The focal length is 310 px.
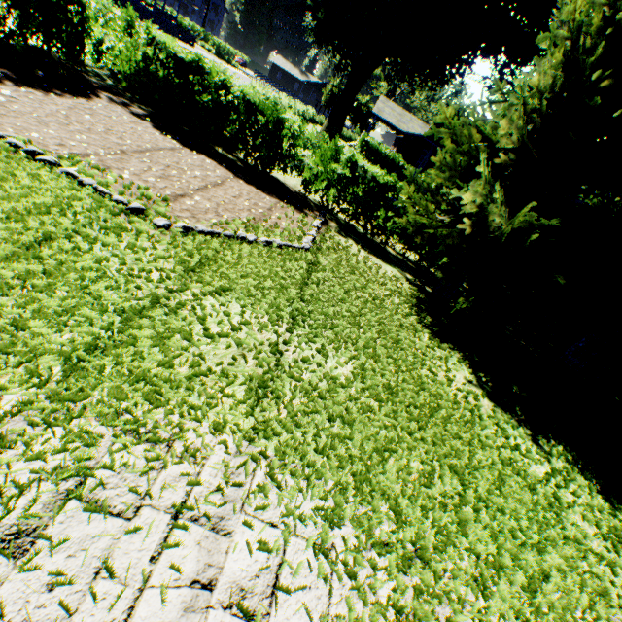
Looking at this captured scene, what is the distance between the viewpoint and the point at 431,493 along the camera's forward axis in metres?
3.18

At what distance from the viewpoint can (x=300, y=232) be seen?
7.12 m

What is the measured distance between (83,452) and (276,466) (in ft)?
4.42

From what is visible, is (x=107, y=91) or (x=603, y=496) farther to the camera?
(x=107, y=91)

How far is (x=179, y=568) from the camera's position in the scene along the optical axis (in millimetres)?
1805

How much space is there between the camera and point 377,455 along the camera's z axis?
10.4 feet

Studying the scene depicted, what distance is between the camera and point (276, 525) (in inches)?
89.1

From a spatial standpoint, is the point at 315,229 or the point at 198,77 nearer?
the point at 315,229

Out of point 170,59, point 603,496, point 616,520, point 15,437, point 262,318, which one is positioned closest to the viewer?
point 15,437

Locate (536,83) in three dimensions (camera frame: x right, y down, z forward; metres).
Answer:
(3.89, -3.93, 5.36)

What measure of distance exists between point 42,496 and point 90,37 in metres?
11.1

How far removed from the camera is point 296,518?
2.32m

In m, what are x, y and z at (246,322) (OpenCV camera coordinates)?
(-0.78, 0.14, 3.76)

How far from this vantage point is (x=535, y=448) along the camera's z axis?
4.91m

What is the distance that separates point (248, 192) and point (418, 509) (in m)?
7.10

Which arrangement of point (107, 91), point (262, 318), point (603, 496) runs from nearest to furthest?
point (262, 318), point (603, 496), point (107, 91)

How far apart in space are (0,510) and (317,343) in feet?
10.4

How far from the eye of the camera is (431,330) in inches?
253

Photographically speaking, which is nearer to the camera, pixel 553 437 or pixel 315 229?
pixel 553 437

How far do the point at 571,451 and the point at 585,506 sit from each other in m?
1.29

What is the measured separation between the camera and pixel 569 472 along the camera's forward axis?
471 cm

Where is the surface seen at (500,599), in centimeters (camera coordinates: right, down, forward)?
(162, 247, 267)

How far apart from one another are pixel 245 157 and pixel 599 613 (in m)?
10.5
